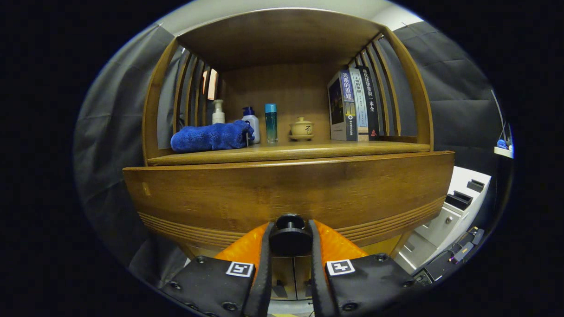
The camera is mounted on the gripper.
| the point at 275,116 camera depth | 48cm |
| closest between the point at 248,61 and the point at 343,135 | the point at 343,135 |
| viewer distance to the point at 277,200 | 16cm |
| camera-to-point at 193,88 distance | 37cm |
